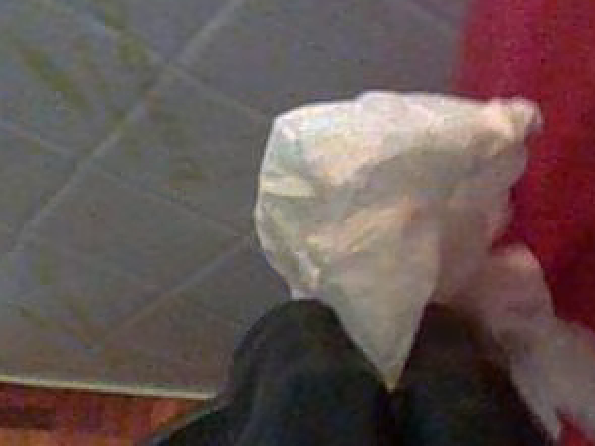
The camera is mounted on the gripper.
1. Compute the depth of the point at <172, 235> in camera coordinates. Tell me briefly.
523 mm.
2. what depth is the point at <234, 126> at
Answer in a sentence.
It's roughly 421 mm from the lens.
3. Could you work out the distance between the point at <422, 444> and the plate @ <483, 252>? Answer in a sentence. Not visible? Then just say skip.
skip
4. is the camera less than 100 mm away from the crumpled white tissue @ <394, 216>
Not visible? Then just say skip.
Yes
